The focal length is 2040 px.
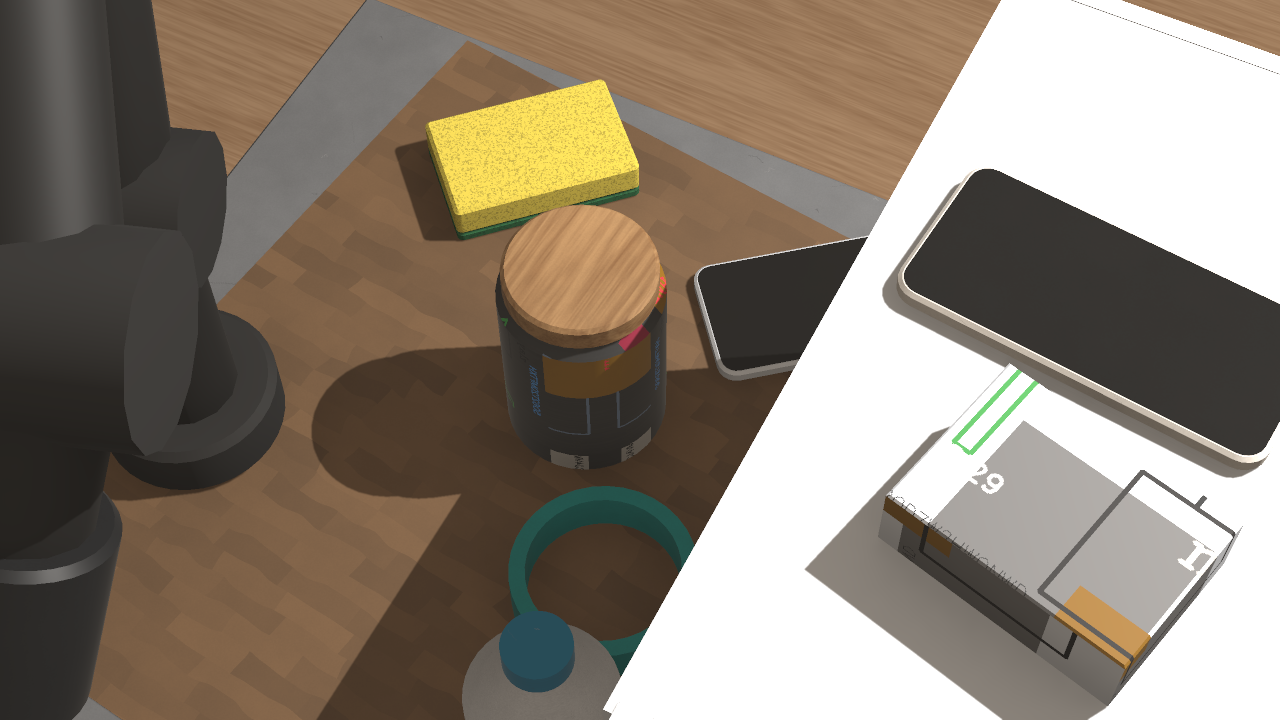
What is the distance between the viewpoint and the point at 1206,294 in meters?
0.739

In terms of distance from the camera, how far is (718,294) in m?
1.090

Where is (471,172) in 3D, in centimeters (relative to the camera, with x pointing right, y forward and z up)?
(-9.2, 111.3, 10.2)

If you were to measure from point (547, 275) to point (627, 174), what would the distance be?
0.588ft

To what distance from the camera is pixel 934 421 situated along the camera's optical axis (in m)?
0.720

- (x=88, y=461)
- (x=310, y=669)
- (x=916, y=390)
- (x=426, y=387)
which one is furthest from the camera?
(x=426, y=387)

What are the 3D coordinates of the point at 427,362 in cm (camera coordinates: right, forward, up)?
(-11.2, 107.7, -0.1)

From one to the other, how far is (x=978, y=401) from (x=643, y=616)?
34.5 cm

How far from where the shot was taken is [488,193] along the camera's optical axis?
1.105m

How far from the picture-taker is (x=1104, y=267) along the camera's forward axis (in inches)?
29.37

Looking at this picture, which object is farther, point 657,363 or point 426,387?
point 426,387

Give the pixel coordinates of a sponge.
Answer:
[532,158]

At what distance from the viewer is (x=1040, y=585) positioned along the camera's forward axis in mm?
651

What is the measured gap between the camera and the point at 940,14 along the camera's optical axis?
2291 mm

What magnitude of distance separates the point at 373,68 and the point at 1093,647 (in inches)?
26.64

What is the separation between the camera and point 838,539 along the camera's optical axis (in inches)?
27.36

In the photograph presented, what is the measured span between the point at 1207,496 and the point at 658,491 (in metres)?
0.380

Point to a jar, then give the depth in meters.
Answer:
(583, 336), 0.938 meters

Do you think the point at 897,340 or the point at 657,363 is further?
the point at 657,363
